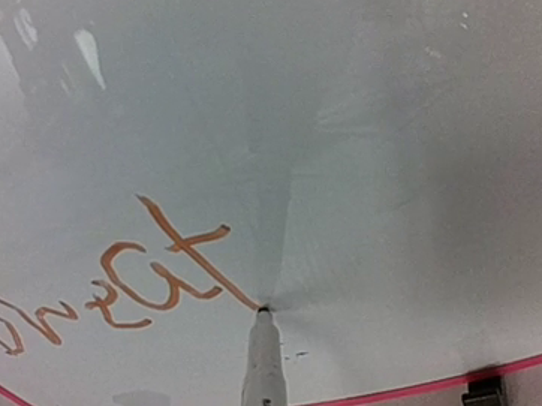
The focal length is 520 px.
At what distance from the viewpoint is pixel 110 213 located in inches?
4.65

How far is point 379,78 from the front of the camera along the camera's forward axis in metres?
0.089

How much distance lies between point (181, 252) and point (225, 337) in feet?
0.141

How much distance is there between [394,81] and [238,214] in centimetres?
4.7

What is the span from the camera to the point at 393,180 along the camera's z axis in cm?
10.7

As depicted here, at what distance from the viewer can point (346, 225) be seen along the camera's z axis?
0.387 ft

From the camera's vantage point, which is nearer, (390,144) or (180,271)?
(390,144)

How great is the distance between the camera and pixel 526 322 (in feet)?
0.483

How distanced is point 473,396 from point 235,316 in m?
0.092

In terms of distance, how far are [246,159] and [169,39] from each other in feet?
0.099

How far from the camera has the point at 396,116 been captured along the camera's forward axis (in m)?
0.095

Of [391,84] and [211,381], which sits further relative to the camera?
[211,381]

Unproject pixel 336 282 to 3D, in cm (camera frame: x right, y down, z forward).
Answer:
(1.7, 2.1, 13.4)

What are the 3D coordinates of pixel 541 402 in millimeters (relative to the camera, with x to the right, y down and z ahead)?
(106, 79, 174)

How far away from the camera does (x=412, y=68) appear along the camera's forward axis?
87 millimetres

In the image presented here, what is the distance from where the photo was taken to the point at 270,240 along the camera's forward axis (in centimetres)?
12.2

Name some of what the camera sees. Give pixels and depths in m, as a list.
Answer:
- white marker (265, 397): 0.102 m
